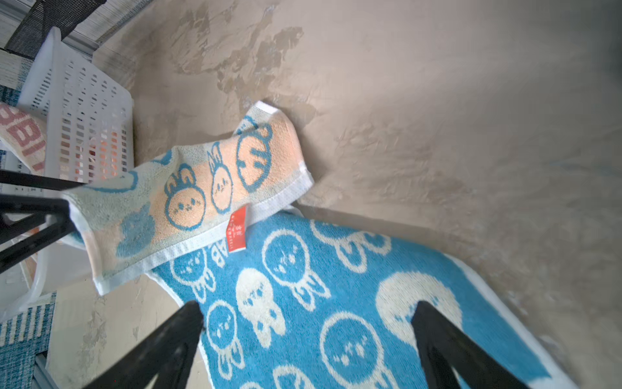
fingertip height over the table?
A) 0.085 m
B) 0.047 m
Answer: A
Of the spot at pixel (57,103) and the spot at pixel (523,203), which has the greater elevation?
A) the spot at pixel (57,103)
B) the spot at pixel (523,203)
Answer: A
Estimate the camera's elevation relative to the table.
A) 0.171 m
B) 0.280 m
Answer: A
